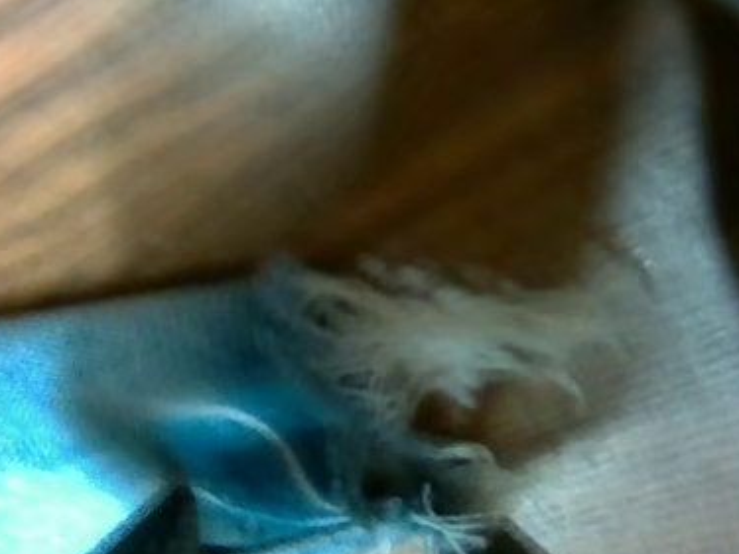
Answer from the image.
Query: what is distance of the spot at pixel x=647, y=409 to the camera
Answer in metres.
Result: Estimated at 0.082 metres.
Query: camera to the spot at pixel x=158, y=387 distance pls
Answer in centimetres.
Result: That's 8.2 centimetres.
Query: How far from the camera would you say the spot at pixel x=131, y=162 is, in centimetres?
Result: Depth: 6.8 centimetres.
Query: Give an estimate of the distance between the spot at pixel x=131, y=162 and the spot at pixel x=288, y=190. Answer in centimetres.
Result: That's roughly 1.8 centimetres.
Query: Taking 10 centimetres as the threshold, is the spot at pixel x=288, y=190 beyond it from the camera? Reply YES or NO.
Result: NO
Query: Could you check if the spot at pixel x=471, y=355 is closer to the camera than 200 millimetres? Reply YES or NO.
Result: YES
